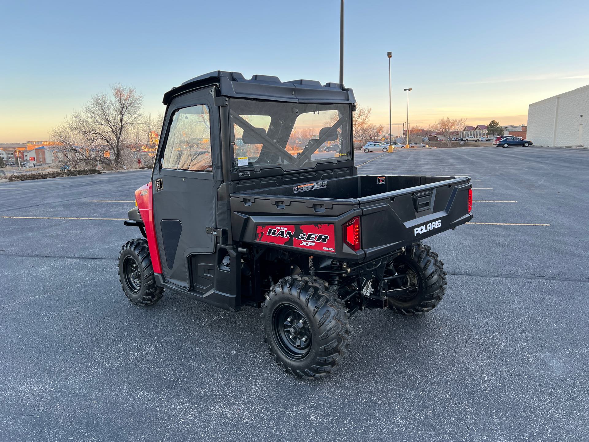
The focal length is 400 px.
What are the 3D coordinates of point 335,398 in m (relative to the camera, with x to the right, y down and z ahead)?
(0.30, 1.31, 2.94)

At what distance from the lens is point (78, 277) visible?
587 cm

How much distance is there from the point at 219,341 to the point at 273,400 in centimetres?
107

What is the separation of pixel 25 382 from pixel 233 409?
5.91ft

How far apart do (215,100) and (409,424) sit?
110 inches

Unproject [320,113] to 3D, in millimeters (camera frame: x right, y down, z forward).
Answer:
(262, -1096, 4066)

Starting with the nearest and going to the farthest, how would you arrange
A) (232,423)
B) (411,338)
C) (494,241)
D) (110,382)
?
(232,423)
(110,382)
(411,338)
(494,241)

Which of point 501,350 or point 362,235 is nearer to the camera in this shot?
point 362,235

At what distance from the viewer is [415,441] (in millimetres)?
2486

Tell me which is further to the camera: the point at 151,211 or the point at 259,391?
the point at 151,211

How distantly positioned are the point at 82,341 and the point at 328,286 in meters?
2.58

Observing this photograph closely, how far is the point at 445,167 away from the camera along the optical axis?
22.7m

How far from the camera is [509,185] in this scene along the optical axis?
47.4 ft

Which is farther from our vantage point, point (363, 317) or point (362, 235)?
point (363, 317)

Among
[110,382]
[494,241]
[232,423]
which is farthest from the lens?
[494,241]

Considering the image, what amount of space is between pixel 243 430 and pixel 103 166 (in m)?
39.9

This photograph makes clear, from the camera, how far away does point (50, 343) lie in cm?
389

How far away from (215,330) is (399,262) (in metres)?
2.02

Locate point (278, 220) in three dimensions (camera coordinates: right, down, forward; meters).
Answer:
(-0.12, 0.00, 3.04)

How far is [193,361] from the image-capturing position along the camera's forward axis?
349 cm

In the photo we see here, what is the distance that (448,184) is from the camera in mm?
3566

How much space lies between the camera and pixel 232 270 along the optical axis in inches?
136

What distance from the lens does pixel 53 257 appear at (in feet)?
22.9
